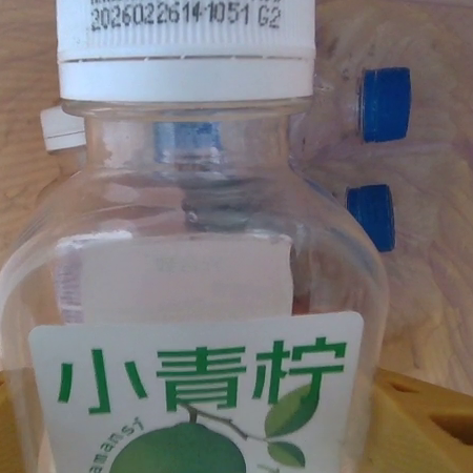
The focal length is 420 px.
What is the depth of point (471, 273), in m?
0.222
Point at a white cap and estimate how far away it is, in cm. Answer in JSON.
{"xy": [134, 44], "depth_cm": 6.4}
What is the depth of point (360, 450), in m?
0.082
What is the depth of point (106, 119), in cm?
7.1
